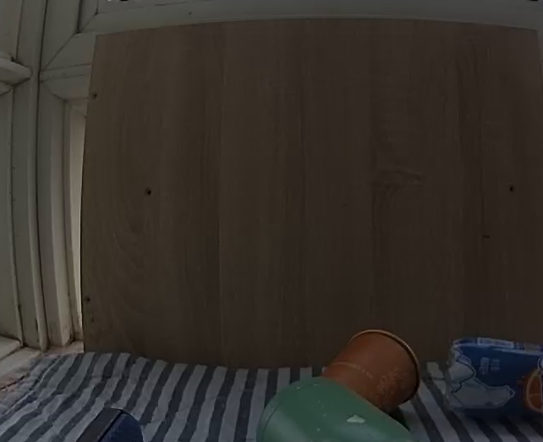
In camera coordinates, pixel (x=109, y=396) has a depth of 46.4 centimetres.
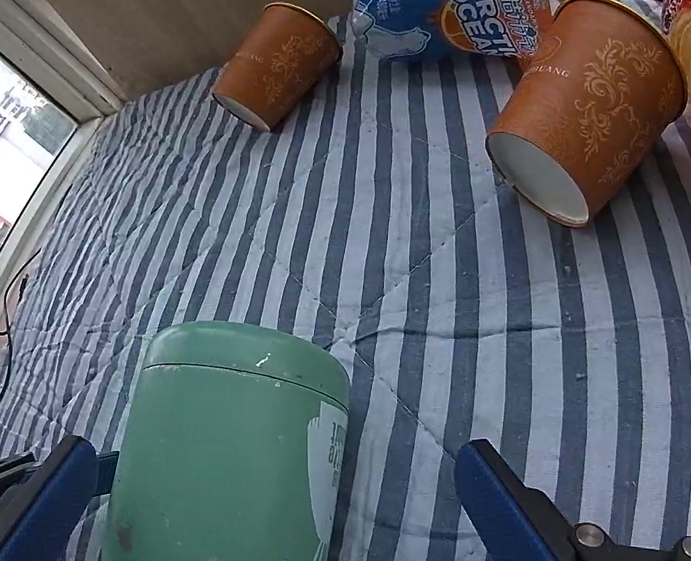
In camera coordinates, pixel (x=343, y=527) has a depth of 13.9 centimetres.
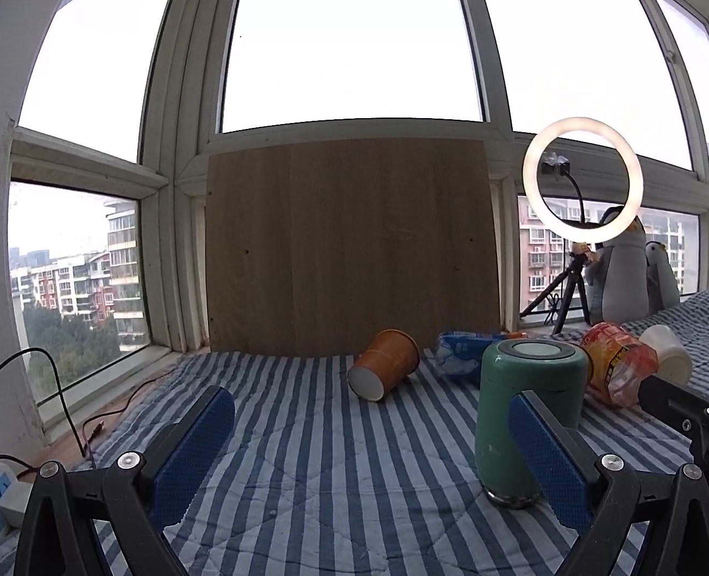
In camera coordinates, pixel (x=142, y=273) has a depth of 59.5 centimetres.
